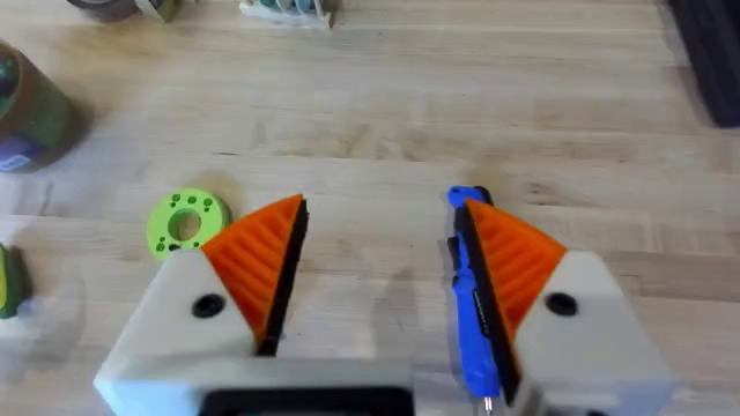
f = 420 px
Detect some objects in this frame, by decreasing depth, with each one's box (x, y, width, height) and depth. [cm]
green plastic ring: [147, 188, 83, 72], 46.5 cm
blue screwdriver: [447, 186, 53, 230], 37.8 cm

